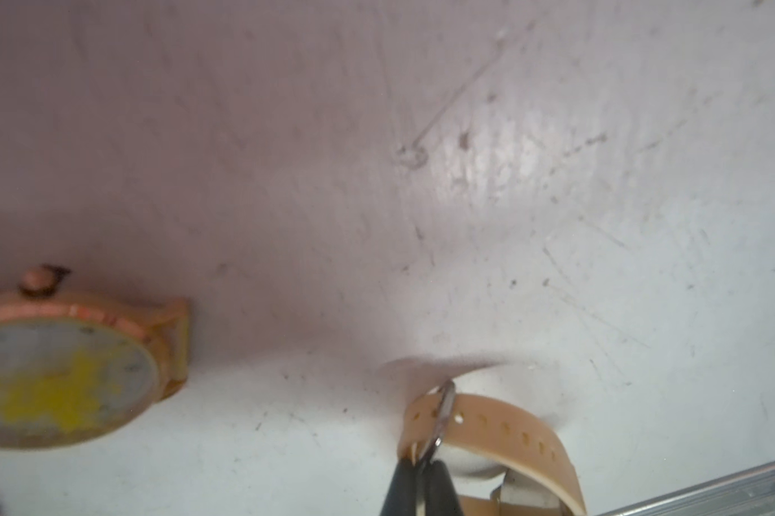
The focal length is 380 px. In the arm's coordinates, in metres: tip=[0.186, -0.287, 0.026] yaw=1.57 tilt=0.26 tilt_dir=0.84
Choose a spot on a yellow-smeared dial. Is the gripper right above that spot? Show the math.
Yellow-smeared dial: at (31, 380)
Going straight down, the gripper lands at: (405, 418)
Offset right in the picture ≈ -0.060 m
Offset up in the picture ≈ 0.050 m
Picture right, in the arm's axes = (cos(yaw), sin(yaw)) = (cos(1.57), sin(1.57)) = (0.001, 1.000)
Picture up, in the arm's axes = (-sin(yaw), cos(yaw)) = (-1.000, 0.001)
Move = offset right × picture right + offset up × picture up = -0.060 × (0.001, 1.000) + 0.050 × (-1.000, 0.001) = (-0.050, -0.060) m
Goal = tip + move = (0.186, -0.287) + (-0.050, -0.060) = (0.136, -0.347) m
Length of the move = √((-0.050)² + (-0.060)²) = 0.078 m
Lined up (within 0.02 m)? 0.078 ≥ 0.02, so no
